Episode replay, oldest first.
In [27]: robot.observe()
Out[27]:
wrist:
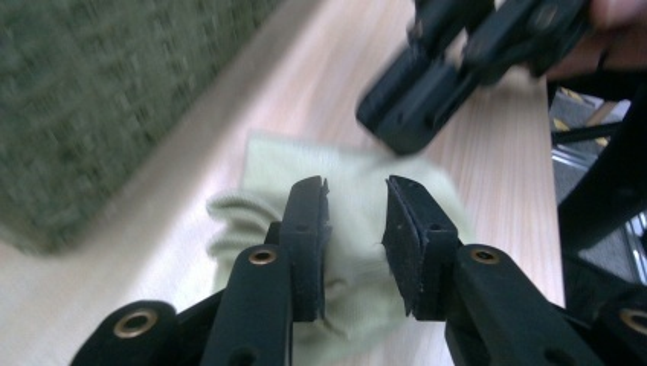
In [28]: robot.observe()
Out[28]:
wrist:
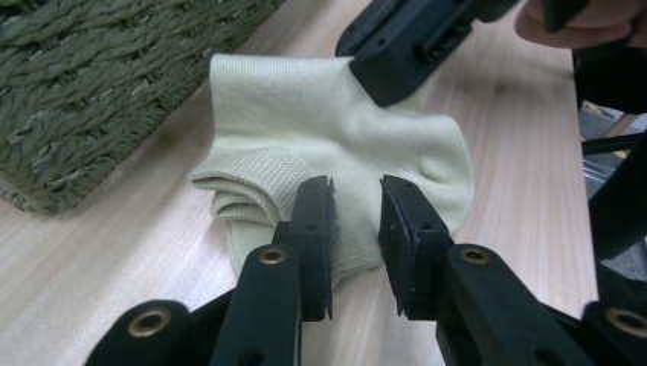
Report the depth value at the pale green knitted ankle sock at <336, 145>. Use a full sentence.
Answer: The estimated depth of the pale green knitted ankle sock at <336, 145> from the camera is 3.9 inches.
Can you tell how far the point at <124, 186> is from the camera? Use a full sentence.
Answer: Measured from the camera, the point at <124, 186> is 4.9 inches away.
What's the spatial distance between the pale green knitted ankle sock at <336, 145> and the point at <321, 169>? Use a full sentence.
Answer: The pale green knitted ankle sock at <336, 145> and the point at <321, 169> sit about 0.3 inches from each other.
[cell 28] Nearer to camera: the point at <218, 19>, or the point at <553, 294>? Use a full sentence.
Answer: Between the point at <218, 19> and the point at <553, 294>, the one closer to the camera is the point at <553, 294>.
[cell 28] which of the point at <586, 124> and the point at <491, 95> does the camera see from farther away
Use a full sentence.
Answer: Of the two, the point at <586, 124> and the point at <491, 95>, the farther is the point at <586, 124>.
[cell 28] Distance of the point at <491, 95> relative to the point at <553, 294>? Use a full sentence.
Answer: In the real scene, the point at <553, 294> and the point at <491, 95> are separated by 4.8 inches, point to point.
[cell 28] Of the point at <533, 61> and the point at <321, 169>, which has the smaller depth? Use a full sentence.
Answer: Measured from the camera, the closer of the point at <533, 61> and the point at <321, 169> is the point at <321, 169>.
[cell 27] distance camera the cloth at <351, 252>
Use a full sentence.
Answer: The range from the camera to the cloth at <351, 252> is 4.5 inches.
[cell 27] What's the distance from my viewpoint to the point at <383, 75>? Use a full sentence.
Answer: The distance from the camera to the point at <383, 75> is 5.4 inches.
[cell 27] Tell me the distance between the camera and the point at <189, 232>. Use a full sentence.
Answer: The camera depth at the point at <189, 232> is 5.3 inches.
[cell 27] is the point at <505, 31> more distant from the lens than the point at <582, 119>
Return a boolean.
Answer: False
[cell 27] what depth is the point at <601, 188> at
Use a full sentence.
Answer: Seen from the camera, the point at <601, 188> lies at a depth of 12.7 inches.
